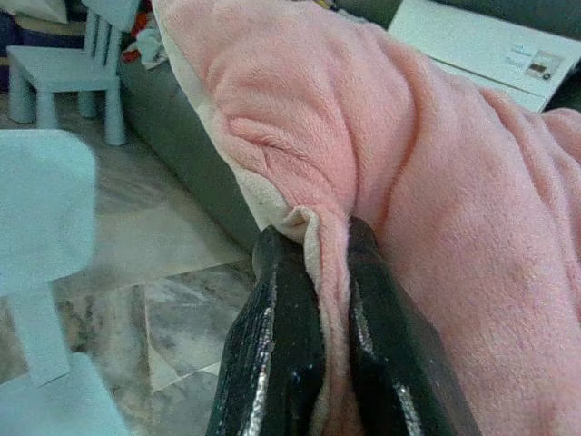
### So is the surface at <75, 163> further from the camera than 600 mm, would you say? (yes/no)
no

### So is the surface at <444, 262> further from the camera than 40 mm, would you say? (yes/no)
yes

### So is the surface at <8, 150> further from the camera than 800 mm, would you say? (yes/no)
no

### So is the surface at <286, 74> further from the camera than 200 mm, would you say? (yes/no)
no

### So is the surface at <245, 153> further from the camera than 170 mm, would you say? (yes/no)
no

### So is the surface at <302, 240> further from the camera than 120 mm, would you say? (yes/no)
no

